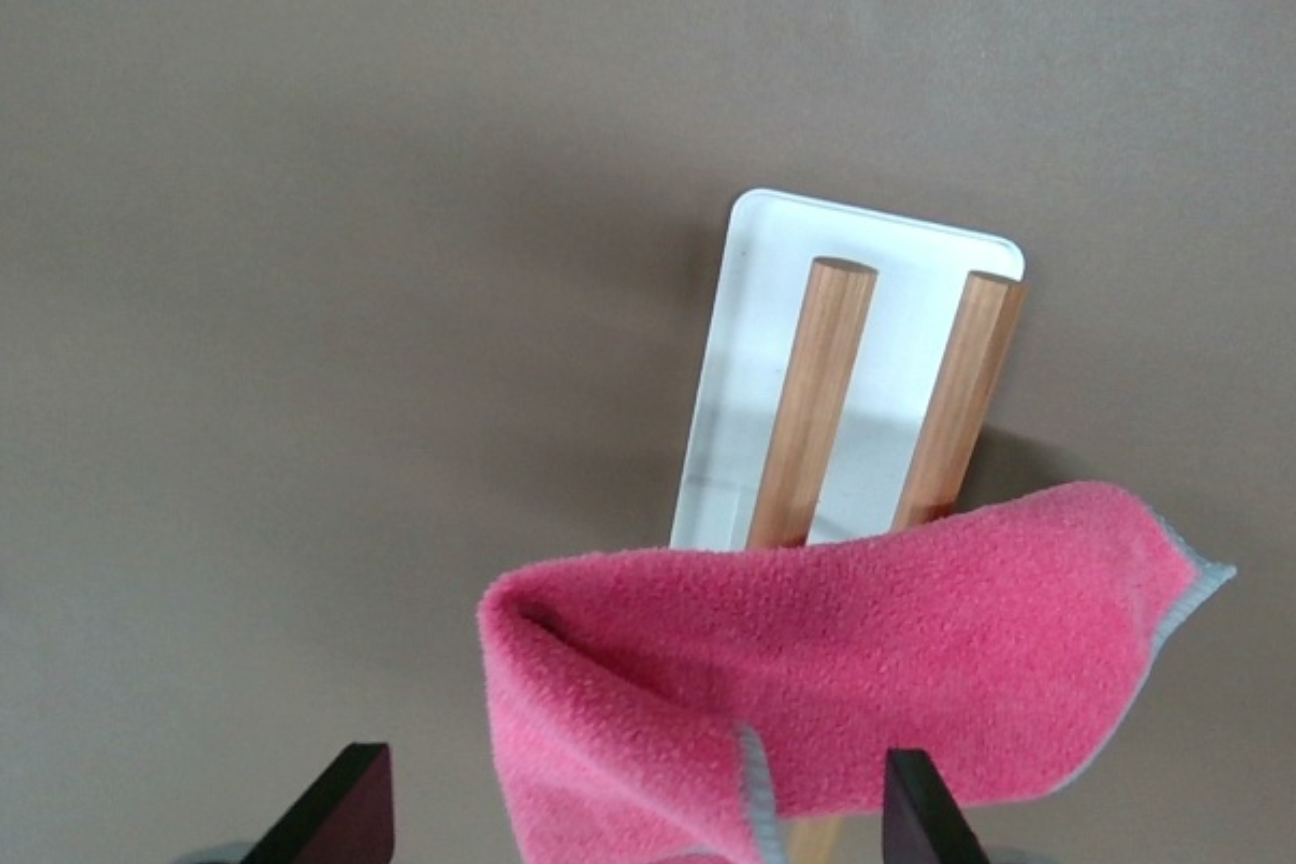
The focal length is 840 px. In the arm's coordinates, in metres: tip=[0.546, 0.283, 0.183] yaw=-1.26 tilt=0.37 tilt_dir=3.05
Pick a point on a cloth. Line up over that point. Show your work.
Cloth: at (860, 665)
Going straight down, the gripper lands at: (657, 707)
Gap right in the image ≈ 0.045 m
Gap up in the image ≈ -0.012 m (measured in the arm's xy plane; from this camera angle, the point appears above the landing spot)
Image right, in the arm's axes = (cos(yaw), sin(yaw)) = (cos(-1.26), sin(-1.26)) = (0.306, -0.952)
Image up, in the arm's axes = (-sin(yaw), cos(yaw)) = (0.952, 0.306)
Move = gap right · image right + gap up · image up = 0.045 · (0.306, -0.952) + (-0.012) · (0.952, 0.306) = (0.002, -0.047) m
Target = tip + move = (0.546, 0.283) + (0.002, -0.047) = (0.548, 0.236) m
Distance to move = √(0.002² + (-0.047)²) = 0.047 m
Already lined up (within 0.02 m)? 0.047 ≥ 0.02, so no
